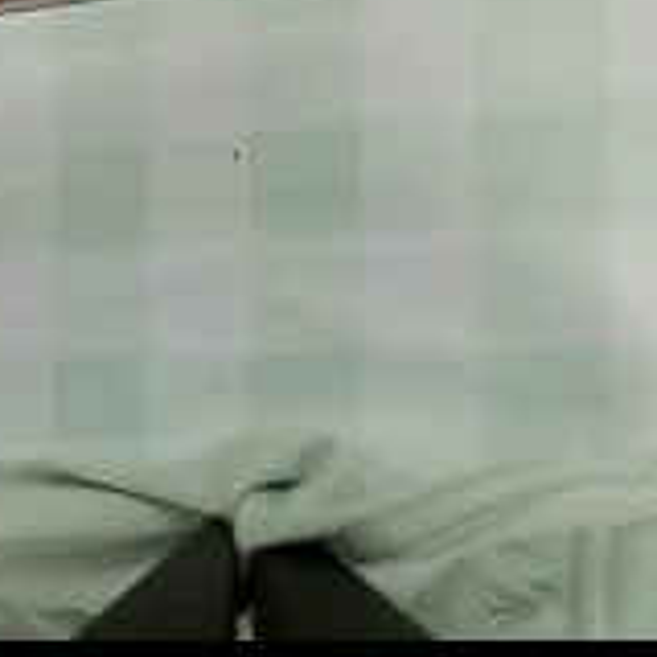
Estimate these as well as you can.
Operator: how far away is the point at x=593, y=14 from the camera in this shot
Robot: approx. 304 mm
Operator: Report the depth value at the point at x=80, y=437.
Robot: approx. 344 mm
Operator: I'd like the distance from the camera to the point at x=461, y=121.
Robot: approx. 315 mm
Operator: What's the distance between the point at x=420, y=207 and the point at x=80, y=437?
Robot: approx. 150 mm
